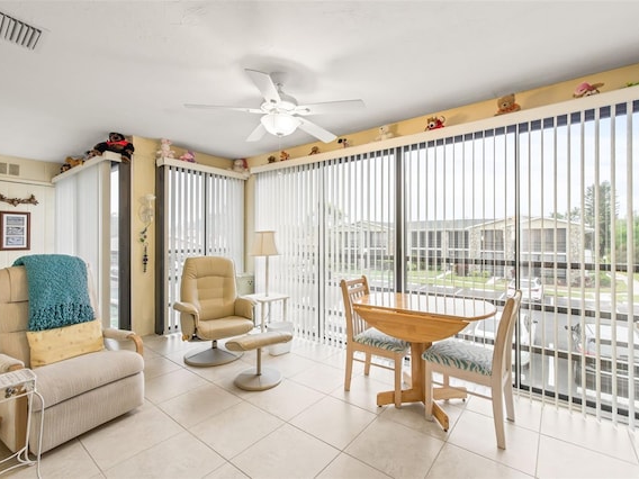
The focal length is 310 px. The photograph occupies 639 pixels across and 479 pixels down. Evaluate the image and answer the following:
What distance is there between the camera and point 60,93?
276 centimetres

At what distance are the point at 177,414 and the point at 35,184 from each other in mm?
4967

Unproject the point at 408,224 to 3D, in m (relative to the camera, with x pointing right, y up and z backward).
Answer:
(0.91, 0.15, -3.08)

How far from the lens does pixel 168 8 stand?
5.67 ft

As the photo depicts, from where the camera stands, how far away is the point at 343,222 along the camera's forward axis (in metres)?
3.59

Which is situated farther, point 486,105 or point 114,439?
point 486,105

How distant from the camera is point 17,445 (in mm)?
1821

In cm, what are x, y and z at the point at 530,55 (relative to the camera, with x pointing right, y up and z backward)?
(146, 127, -206)

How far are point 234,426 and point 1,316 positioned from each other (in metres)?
1.71

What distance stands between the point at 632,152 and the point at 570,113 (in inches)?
18.7

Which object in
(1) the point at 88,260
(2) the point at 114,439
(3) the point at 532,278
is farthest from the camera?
(1) the point at 88,260

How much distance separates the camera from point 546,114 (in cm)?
227

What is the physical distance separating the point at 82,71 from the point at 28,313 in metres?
1.79

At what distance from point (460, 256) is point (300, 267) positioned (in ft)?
6.57

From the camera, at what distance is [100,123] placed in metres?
3.47

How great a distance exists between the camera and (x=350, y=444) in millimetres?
1888

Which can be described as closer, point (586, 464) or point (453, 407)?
point (586, 464)

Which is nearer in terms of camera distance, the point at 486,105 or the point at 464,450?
the point at 464,450

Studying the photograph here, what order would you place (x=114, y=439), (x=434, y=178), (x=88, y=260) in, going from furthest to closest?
(x=88, y=260) → (x=434, y=178) → (x=114, y=439)

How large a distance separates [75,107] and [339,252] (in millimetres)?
2998

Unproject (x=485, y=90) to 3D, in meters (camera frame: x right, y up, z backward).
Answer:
(1.41, 1.26, -2.54)

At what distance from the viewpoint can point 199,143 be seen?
4.13 m

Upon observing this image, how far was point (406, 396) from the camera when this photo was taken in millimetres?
2304
